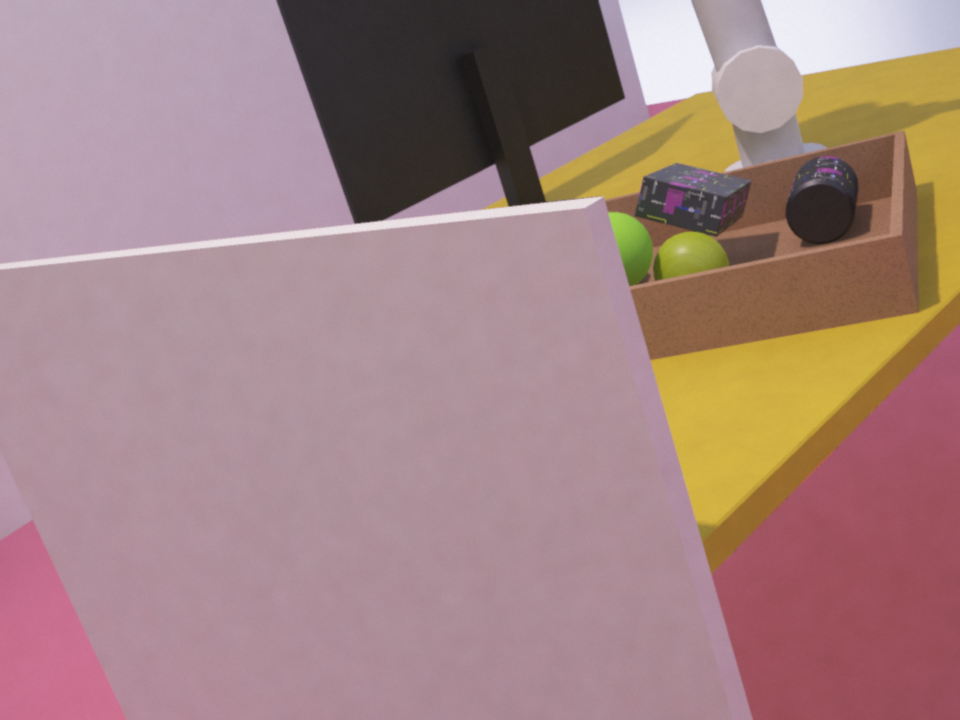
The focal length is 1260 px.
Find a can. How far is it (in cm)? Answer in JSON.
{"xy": [822, 200], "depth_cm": 137.2}
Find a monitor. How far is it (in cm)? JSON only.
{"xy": [447, 90], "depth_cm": 179.7}
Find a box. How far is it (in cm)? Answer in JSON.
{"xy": [693, 198], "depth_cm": 131.2}
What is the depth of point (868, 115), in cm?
193.0
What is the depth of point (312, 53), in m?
1.634
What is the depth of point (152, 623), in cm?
150.6
